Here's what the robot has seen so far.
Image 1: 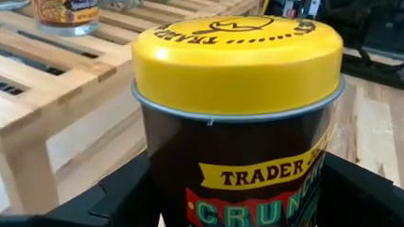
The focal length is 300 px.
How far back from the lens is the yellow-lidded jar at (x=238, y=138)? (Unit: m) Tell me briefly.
It's about 0.06 meters away.

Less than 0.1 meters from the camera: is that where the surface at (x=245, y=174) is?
Yes

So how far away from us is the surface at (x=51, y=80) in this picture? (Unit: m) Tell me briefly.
0.15 meters.

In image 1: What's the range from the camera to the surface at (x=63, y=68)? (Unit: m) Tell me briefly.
0.17 meters.

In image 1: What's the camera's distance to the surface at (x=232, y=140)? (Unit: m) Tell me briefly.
It's about 0.06 meters away.

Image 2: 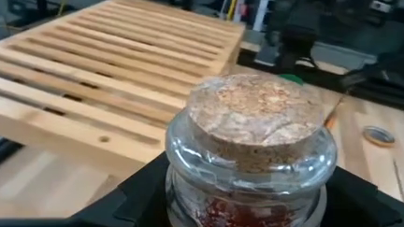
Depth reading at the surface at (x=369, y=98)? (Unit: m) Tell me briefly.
Close to 0.74 meters.

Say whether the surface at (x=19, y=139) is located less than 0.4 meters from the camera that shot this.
Yes

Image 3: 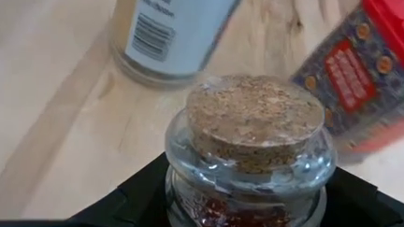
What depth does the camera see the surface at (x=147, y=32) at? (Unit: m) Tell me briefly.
Somewhere near 0.15 meters.

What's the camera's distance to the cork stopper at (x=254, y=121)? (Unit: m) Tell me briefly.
It's roughly 0.07 meters from the lens.

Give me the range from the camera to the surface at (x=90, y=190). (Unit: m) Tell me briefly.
Looks like 0.14 meters.

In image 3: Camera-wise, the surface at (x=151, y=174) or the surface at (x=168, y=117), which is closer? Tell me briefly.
I'd say the surface at (x=151, y=174).

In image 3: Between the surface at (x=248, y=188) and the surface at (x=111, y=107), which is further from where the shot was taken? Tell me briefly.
The surface at (x=111, y=107) is deeper.

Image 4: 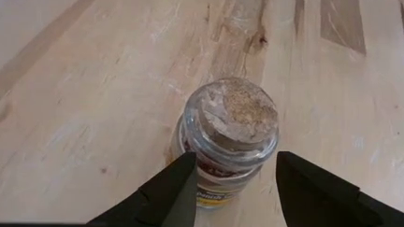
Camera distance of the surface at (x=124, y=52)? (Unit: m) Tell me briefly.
Estimated at 0.19 meters.

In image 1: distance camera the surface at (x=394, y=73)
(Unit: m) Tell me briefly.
0.63 meters, roughly.

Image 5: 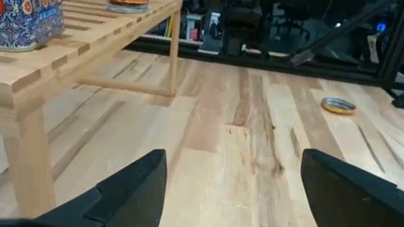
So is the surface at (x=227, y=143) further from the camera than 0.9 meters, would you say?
No

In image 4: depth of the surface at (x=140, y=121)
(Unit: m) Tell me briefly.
0.17 meters or so.

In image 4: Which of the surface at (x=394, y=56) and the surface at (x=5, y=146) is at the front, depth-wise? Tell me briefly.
It's the surface at (x=5, y=146).

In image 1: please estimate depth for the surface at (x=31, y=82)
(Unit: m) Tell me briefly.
That's 0.15 meters.

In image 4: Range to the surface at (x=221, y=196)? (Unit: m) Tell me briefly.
0.14 meters, roughly.

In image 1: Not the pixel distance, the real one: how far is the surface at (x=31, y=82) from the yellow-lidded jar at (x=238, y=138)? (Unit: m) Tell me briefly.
About 0.13 meters apart.

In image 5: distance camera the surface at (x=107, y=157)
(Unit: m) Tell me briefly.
It's 0.37 meters away.

